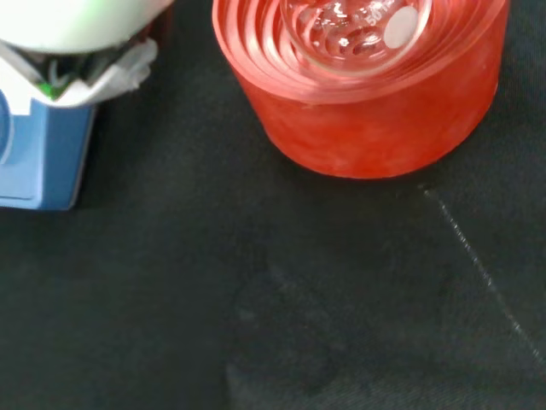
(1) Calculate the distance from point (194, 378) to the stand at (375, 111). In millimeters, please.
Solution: 105 millimeters
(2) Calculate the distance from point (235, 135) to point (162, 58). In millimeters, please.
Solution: 61 millimeters
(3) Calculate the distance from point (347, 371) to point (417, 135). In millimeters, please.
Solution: 77 millimeters
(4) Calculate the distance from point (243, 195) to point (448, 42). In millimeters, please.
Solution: 89 millimeters
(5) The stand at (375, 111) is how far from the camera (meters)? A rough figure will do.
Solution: 0.15 meters
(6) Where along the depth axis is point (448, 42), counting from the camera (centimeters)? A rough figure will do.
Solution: 15 centimeters
